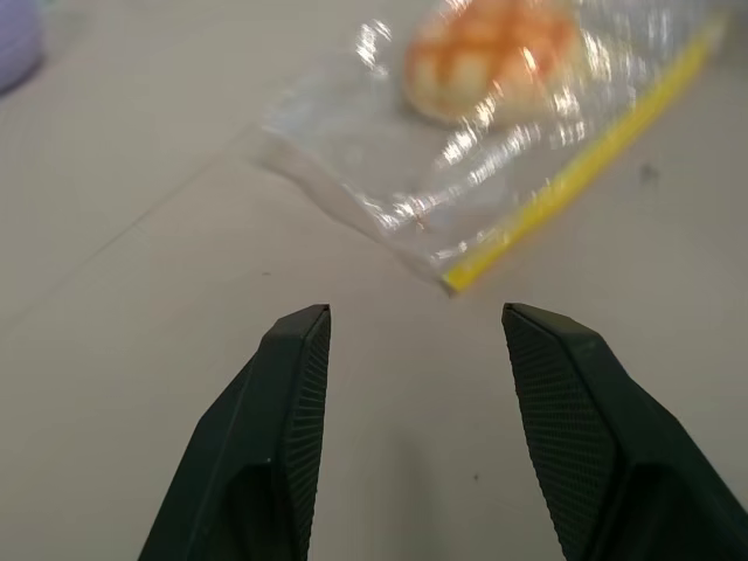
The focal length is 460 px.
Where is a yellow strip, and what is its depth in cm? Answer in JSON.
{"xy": [580, 172], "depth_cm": 17.7}
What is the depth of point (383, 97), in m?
0.22
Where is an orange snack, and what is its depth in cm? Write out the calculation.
Pixel: (486, 55)
Edges: (406, 61), (577, 61)
Size in the image = 577 - 406 = 171 px
Physical size ~ 8.1 cm
Depth = focal length * physical size / size in the image = 460 * 8.1 / 171 = 21.8 cm
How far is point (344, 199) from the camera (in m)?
0.19
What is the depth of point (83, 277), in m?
0.20
